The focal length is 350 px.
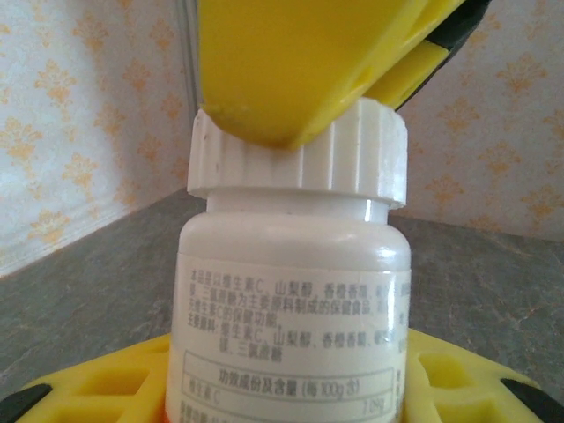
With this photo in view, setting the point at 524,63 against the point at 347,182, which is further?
the point at 524,63

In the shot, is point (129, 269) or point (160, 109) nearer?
point (129, 269)

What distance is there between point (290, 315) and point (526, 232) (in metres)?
0.649

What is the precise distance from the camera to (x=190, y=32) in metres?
0.641

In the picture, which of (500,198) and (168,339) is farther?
(500,198)

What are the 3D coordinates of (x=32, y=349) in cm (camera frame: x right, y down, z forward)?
(-23.6, 13.2, 33.0)

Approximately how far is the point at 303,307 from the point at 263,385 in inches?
0.49

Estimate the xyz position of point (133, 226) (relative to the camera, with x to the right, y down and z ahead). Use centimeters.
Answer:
(-23.6, 2.2, 56.5)

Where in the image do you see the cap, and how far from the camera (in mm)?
(300, 162), 54 mm

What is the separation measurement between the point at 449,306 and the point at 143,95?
0.567 m

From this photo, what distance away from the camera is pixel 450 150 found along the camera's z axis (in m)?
0.561

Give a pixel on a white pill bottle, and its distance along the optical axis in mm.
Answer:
[295,300], 50 mm

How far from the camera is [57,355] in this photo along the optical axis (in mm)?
323

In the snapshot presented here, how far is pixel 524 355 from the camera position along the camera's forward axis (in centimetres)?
31.2

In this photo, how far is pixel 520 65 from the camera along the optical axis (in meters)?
0.483

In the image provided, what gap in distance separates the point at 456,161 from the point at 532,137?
10.6cm

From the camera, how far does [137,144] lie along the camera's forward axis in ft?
1.991

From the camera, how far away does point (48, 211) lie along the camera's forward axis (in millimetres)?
483

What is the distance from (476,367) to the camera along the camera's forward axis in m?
0.064
